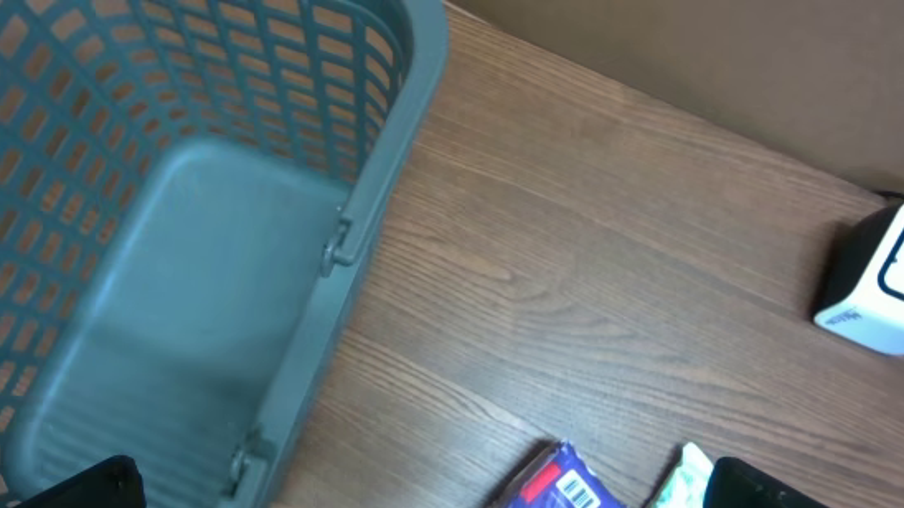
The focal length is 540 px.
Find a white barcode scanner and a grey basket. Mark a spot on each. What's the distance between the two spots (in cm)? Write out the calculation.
White barcode scanner: pixel (880, 310), depth ≈ 46.7 cm
Grey basket: pixel (145, 149), depth ≈ 50.0 cm
Offset across the image ≈ 68.0 cm
Depth offset = 50.0 - 46.7 = 3.3 cm
Straight-line distance = sqrt(offset across the image^2 + depth offset^2) = sqrt(68.0^2 + 3.3^2) = 68.1 cm
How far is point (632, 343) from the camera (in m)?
0.517
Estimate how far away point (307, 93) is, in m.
0.383
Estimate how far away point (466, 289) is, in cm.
52.9
